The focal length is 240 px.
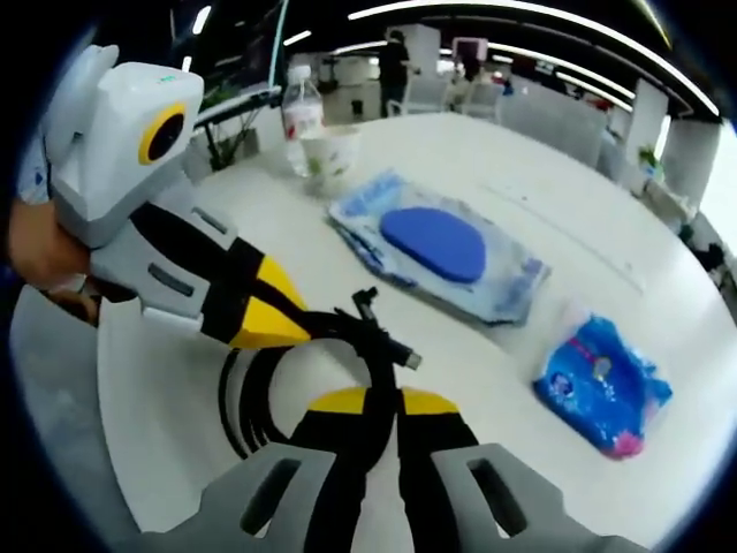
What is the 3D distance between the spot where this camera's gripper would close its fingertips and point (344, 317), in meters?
0.052

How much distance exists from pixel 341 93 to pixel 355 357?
5.056 m

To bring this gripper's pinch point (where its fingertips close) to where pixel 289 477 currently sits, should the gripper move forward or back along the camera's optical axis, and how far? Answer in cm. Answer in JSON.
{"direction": "back", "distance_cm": 7.8}

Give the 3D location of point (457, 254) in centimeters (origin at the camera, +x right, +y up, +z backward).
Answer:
(6.8, 2.3, -20.5)

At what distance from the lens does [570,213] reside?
0.942 feet

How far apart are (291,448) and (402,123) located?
0.733m

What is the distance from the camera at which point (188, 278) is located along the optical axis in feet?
0.295

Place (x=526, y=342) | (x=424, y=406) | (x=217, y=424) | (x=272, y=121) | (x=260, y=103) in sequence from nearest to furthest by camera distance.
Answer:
(x=424, y=406)
(x=217, y=424)
(x=526, y=342)
(x=260, y=103)
(x=272, y=121)

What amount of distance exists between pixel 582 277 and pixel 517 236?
91 millimetres

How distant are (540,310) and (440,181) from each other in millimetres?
230

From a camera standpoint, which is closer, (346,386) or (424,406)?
(424,406)

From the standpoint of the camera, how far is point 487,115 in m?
2.052

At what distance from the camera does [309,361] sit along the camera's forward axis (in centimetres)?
15.3

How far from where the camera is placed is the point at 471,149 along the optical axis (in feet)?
1.463

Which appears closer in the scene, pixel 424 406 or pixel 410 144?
pixel 424 406

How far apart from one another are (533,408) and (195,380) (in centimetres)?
24.5

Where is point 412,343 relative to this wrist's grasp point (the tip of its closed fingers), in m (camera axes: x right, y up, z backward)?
(0.011, 0.012, -0.035)

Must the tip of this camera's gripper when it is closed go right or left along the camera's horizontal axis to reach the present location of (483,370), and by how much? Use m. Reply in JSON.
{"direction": "right", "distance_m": 0.058}

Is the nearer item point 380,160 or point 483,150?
point 380,160

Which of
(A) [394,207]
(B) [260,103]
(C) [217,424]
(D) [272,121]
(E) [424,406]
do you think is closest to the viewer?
(E) [424,406]

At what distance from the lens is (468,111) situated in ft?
6.594

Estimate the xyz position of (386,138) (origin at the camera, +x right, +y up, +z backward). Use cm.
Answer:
(1.5, 31.1, -47.3)

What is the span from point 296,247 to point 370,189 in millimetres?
102

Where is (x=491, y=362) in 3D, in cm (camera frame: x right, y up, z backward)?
(7.7, -5.7, -15.0)

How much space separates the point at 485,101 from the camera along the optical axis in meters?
1.933

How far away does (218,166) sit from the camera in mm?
1131

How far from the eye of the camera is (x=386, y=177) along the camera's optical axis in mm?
269
